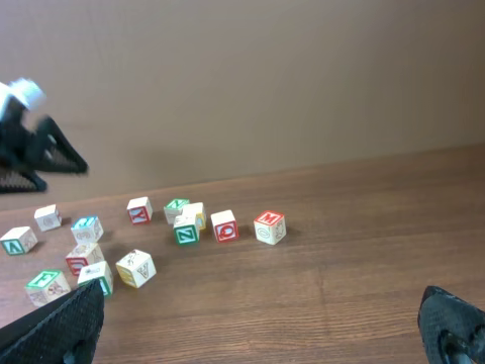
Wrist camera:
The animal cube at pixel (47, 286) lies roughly 14.7 inches from the fingertips.
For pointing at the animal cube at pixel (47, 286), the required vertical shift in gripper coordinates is down.
